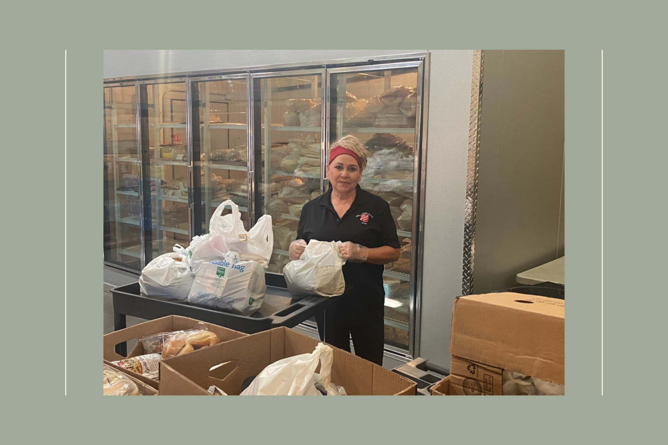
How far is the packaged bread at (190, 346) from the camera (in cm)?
178.8
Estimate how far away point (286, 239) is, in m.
2.28
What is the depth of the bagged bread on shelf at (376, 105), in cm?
259.2
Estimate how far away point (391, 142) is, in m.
2.47
